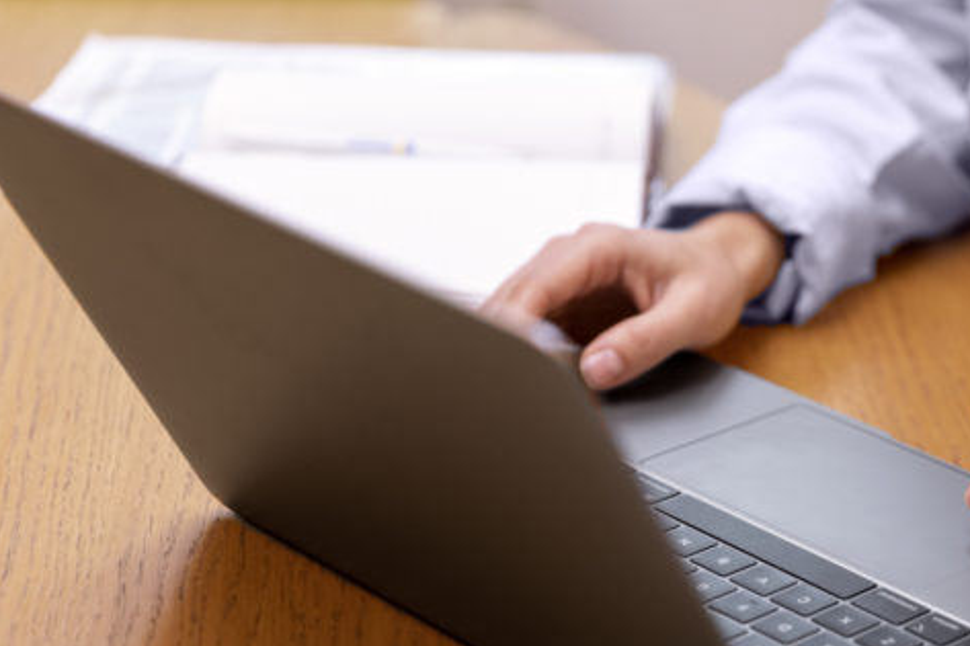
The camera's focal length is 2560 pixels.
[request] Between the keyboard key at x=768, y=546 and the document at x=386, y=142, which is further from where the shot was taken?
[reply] The document
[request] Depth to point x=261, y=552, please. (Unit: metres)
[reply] 0.889 m
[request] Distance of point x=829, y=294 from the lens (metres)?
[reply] 1.149 m
